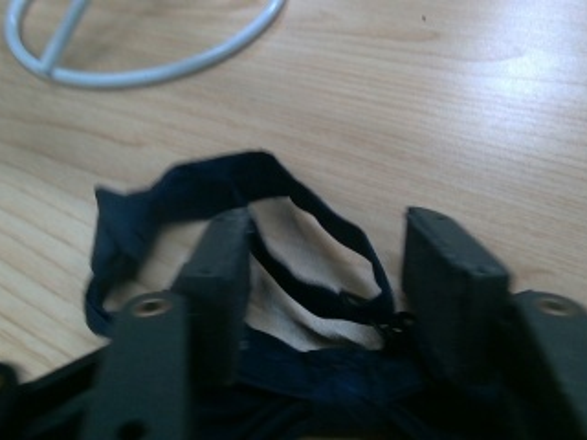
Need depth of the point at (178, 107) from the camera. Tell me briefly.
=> Roughly 0.155 meters from the viewpoint.
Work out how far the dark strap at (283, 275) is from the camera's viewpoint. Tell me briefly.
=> Around 0.113 meters.
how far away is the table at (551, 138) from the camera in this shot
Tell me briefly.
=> 0.134 meters, roughly.
